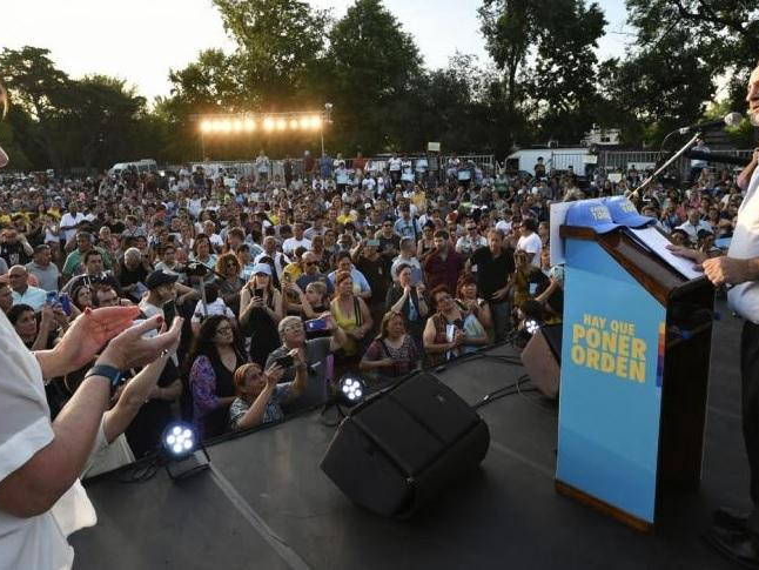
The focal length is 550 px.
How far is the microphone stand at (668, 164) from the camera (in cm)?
255.5
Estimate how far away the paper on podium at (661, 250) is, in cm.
210.4
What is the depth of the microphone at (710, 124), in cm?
268.0
